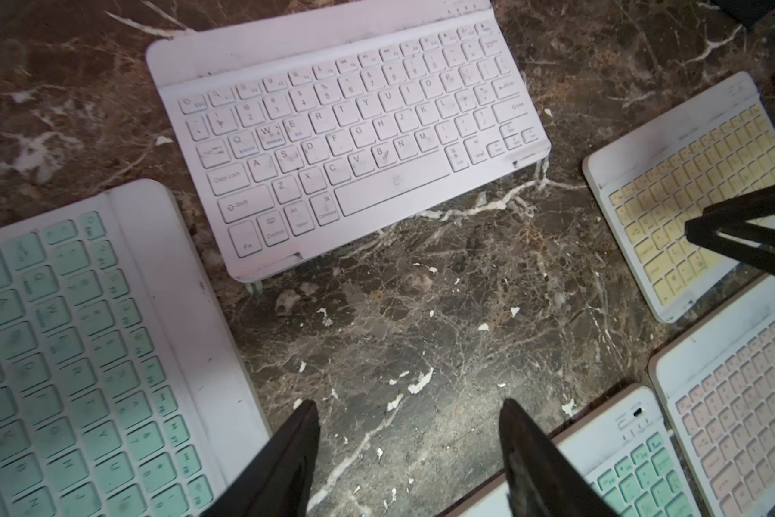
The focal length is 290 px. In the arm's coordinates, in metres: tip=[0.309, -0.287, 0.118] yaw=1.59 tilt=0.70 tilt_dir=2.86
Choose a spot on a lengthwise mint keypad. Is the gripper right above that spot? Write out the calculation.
Lengthwise mint keypad: at (99, 449)
Spot straight below the gripper: (370, 363)
Offset right in the picture: about -0.142 m
Offset up in the picture: about -0.034 m
Picture right, in the arm's axes = (cos(yaw), sin(yaw)) = (cos(1.59), sin(1.59)) = (-0.019, 1.000)
Picture up, in the arm's axes = (-sin(yaw), cos(yaw)) = (-1.000, -0.019)
Move = offset right * picture right + offset up * picture up = -0.142 * (-0.019, 1.000) + (-0.034) * (-1.000, -0.019) = (0.037, -0.141) m
Goal = tip + move = (0.309, -0.287) + (0.037, -0.141) = (0.346, -0.428) m
Distance to move = sqrt(0.037^2 + (-0.141)^2) = 0.146 m
Lined up (within 0.02 m)? 0.146 >= 0.02, so no
